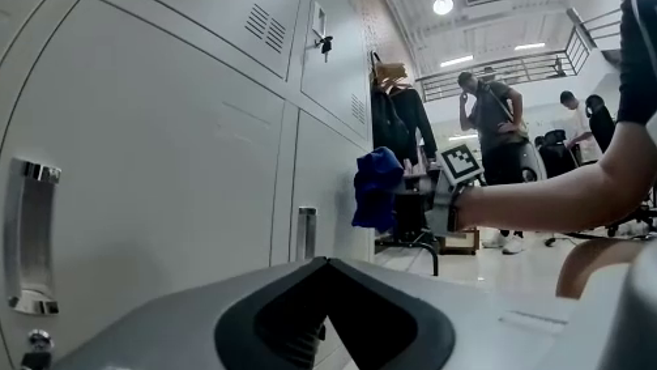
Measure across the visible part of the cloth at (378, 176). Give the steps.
Physical size ≈ 14.1 cm
Opposite edges: (371, 226), (383, 148)
Size in the image = √((383 - 371)² + (226 - 148)²) = 79 px
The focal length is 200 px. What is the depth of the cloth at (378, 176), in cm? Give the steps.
Depth = focal length × physical size / size in the image = 200 × 14.1 / 79 = 35.7 cm
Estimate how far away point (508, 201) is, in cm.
24.4
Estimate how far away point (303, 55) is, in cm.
32.2
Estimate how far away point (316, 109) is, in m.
0.33
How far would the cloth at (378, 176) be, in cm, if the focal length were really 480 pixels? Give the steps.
Depth = focal length × physical size / size in the image = 480 × 14.1 / 79 = 85.7 cm
